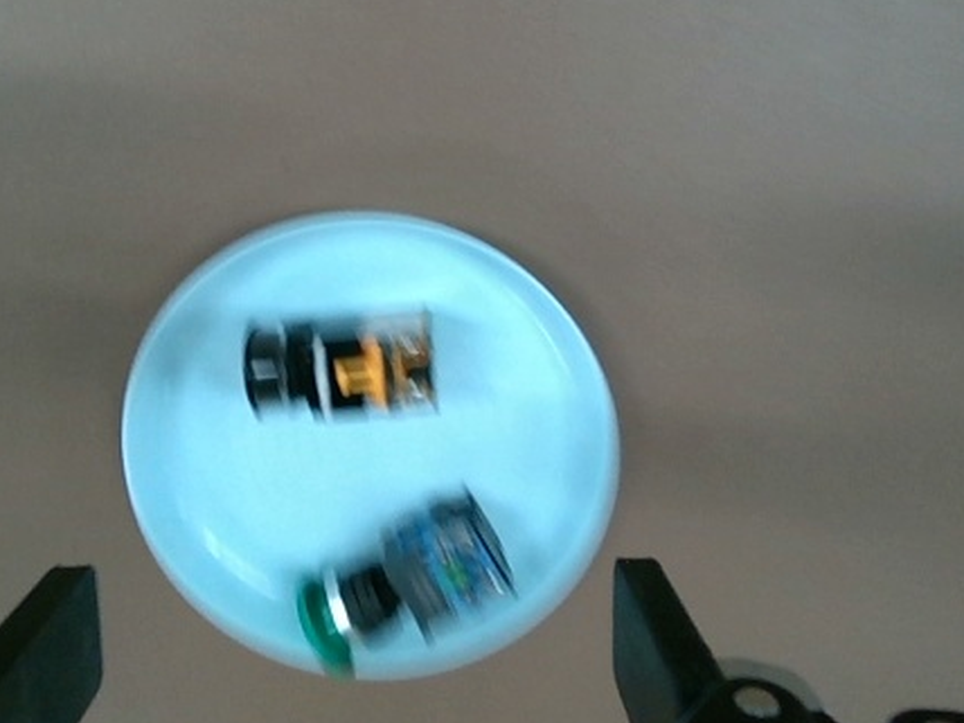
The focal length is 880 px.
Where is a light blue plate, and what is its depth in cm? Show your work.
Pixel: (246, 503)
Edge pixels: (125, 430), (615, 461)
Apparent span = sqrt((615 - 125)^2 + (461 - 430)^2) = 491 px
Actual span: about 18.5 cm
Distance = focal length * actual span / apparent span = 880 * 18.5 / 491 = 33.2 cm
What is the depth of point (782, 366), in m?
0.338
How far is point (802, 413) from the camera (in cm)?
34.3
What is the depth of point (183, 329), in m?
0.328
